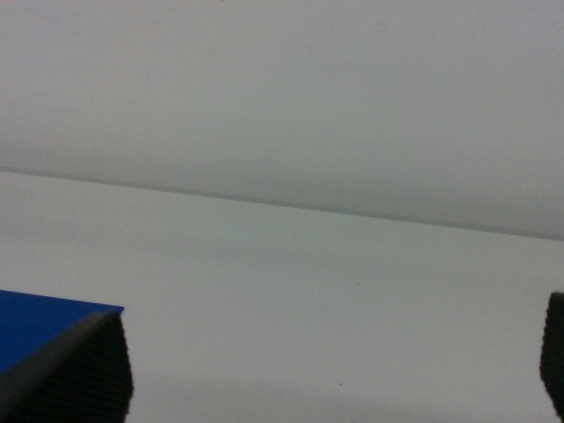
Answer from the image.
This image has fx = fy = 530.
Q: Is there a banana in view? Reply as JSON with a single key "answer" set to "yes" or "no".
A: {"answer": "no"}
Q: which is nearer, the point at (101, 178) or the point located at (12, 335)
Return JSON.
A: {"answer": "point located at (12, 335)"}
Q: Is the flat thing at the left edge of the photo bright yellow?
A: No, the flat thing at the left edge is blue.
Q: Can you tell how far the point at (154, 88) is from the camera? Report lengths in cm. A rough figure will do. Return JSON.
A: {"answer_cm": 64}
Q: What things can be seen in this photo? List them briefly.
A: White surface, pale wall, blue flat object, dark gripper fingers
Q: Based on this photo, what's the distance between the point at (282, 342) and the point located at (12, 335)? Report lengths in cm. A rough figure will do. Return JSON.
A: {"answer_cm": 20}
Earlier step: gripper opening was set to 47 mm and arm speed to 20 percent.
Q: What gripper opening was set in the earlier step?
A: 47 mm
